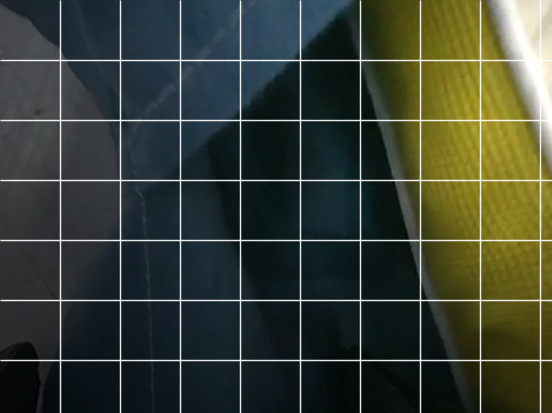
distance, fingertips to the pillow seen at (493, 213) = 0.078 meters.
